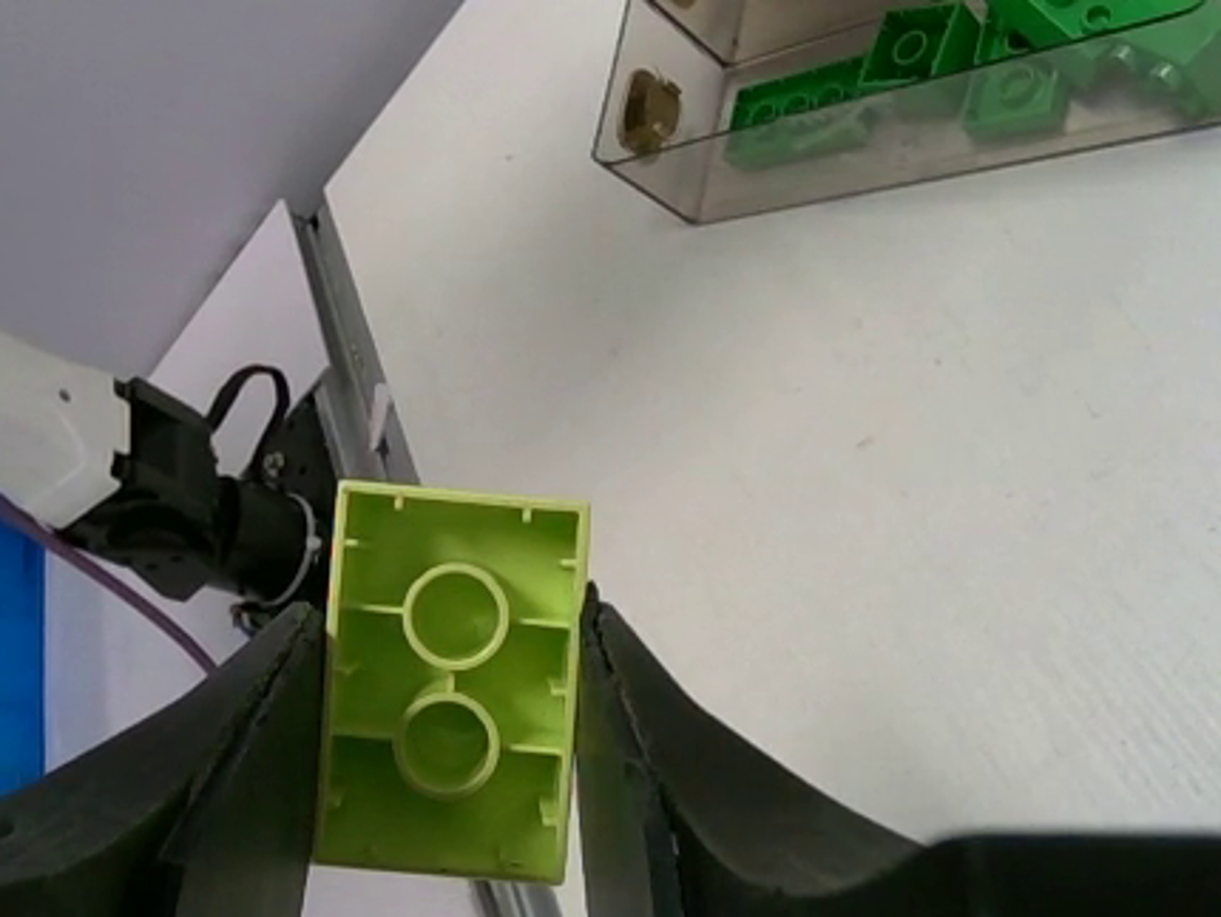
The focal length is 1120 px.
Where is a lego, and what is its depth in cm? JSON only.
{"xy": [452, 586], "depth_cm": 14.0}
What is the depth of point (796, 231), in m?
0.45
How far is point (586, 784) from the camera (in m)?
0.13
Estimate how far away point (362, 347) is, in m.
0.68
